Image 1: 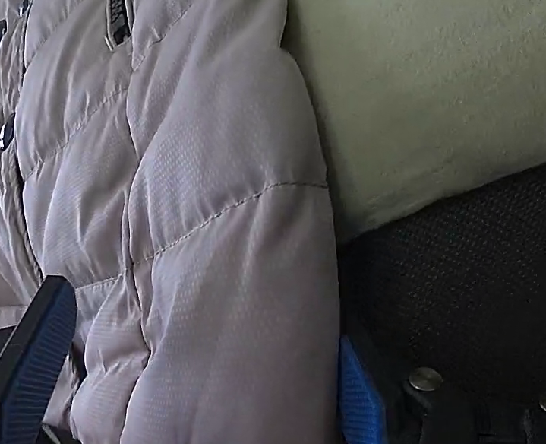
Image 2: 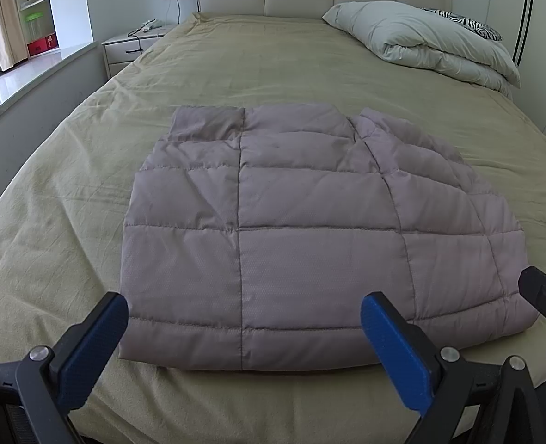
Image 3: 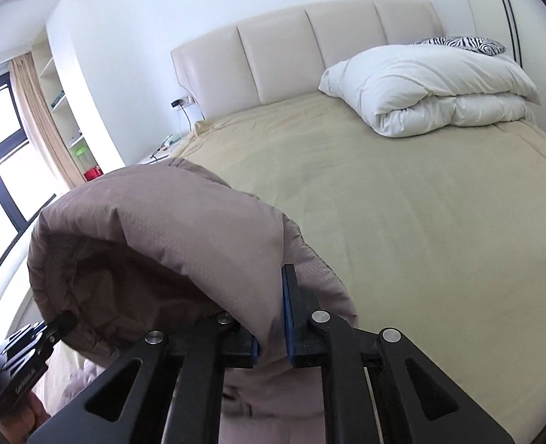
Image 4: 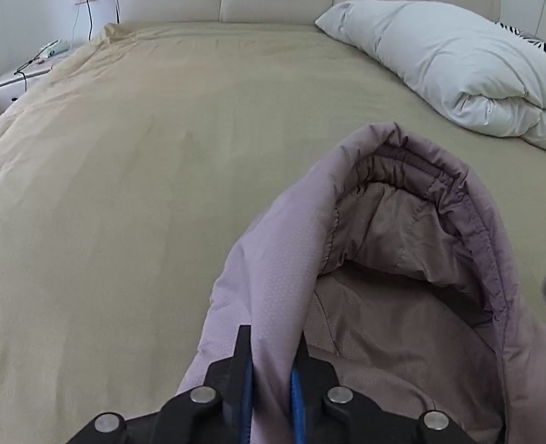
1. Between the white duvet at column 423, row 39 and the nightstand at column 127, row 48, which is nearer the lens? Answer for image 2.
The white duvet
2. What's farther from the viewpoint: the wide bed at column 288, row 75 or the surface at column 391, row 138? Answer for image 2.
The wide bed at column 288, row 75
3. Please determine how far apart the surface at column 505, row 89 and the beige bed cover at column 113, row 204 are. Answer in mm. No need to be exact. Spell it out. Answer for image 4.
Seven hundred twenty millimetres
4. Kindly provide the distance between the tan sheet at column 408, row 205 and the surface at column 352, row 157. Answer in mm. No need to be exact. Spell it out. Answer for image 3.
Two hundred thirty-nine millimetres
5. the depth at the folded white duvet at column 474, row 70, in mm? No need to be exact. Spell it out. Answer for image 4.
Four hundred eighty-six millimetres
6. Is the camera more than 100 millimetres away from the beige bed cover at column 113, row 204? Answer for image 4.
Yes
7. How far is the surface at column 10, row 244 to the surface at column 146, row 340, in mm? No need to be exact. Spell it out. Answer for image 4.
One hundred eighty-seven millimetres
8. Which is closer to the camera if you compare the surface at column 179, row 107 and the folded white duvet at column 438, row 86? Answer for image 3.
The folded white duvet at column 438, row 86
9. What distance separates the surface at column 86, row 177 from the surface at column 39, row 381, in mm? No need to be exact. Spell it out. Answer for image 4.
Two hundred thirty-five millimetres
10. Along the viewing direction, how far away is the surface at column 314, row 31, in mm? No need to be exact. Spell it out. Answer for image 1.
One hundred thirty-six millimetres
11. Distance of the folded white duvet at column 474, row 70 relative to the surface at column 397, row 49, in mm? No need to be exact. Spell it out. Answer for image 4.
Two hundred fifty-seven millimetres
